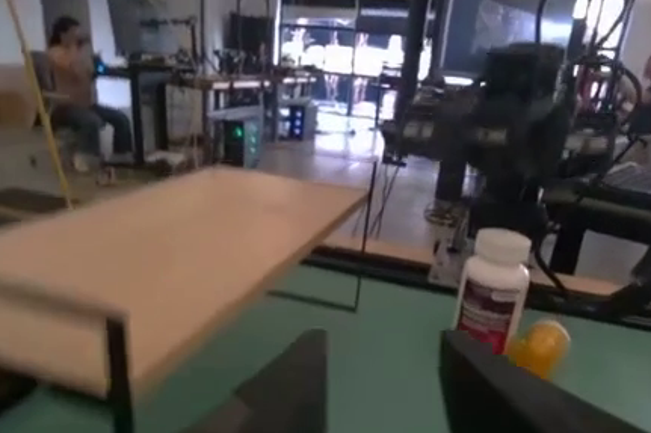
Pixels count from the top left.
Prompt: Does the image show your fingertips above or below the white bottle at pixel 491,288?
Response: below

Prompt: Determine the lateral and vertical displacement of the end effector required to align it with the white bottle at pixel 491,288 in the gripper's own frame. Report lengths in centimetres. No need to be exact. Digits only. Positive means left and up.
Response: [-13, -12]

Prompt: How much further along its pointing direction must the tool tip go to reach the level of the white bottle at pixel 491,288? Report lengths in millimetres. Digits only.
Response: 339

